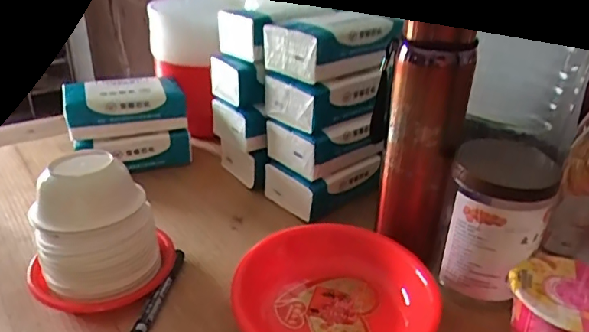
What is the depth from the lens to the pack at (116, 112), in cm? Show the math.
Edge pixels: (63, 113), (186, 102)
Actual size parallel to the image plane ≈ 17.5 cm
Size in the image = √((186 - 63)² + (113 - 102)²) = 123 px
Focal length ≈ 520 px
Depth = focal length × actual size / size in the image = 520 × 17.5 / 123 = 74.0 cm
